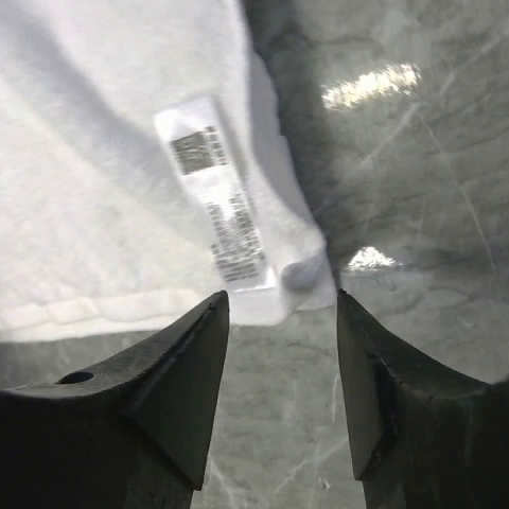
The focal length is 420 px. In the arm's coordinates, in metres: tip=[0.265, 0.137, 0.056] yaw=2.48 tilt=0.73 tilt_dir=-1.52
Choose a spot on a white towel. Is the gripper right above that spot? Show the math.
White towel: at (79, 238)
Going straight down, the gripper lands at: (329, 269)
Offset right in the picture ≈ -0.164 m
Offset up in the picture ≈ -0.010 m, ignoring height (the point only appears above the landing spot because of the viewpoint)
Picture right, in the arm's axes = (cos(yaw), sin(yaw)) = (cos(2.48), sin(2.48)) = (-0.789, 0.614)
Picture up, in the arm's axes = (-sin(yaw), cos(yaw)) = (-0.614, -0.789)
Move = offset right · picture right + offset up · picture up = -0.164 · (-0.789, 0.614) + (-0.010) · (-0.614, -0.789) = (0.136, -0.093) m
Goal = tip + move = (0.265, 0.137) + (0.136, -0.093) = (0.401, 0.044) m
Distance to move = √(0.136² + (-0.093)²) = 0.165 m
Lined up (within 0.02 m)? 0.165 ≥ 0.02, so no
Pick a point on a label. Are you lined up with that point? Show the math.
Label: at (194, 138)
Going straight down, the gripper lands at: (329, 269)
Offset right in the picture ≈ -0.060 m
Offset up in the picture ≈ 0.054 m
Picture right, in the arm's axes = (cos(yaw), sin(yaw)) = (cos(2.48), sin(2.48)) = (-0.789, 0.614)
Picture up, in the arm's axes = (-sin(yaw), cos(yaw)) = (-0.614, -0.789)
Move = offset right · picture right + offset up · picture up = -0.060 · (-0.789, 0.614) + 0.054 · (-0.614, -0.789) = (0.014, -0.079) m
Goal = tip + move = (0.265, 0.137) + (0.014, -0.079) = (0.279, 0.058) m
Distance to move = √(0.014² + (-0.079)²) = 0.080 m
Lined up (within 0.02 m)? 0.080 ≥ 0.02, so no
